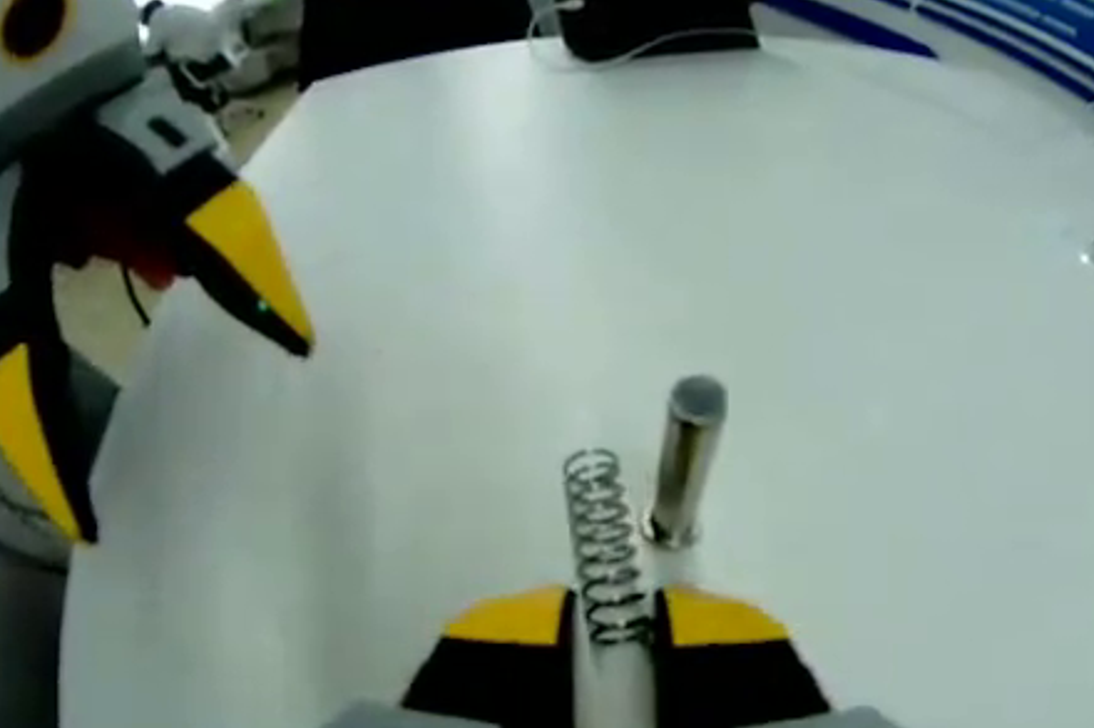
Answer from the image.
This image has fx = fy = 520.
Out of the metal pin seen at (x=694, y=418) and the spring seen at (x=595, y=488), which is closer in?
The metal pin.
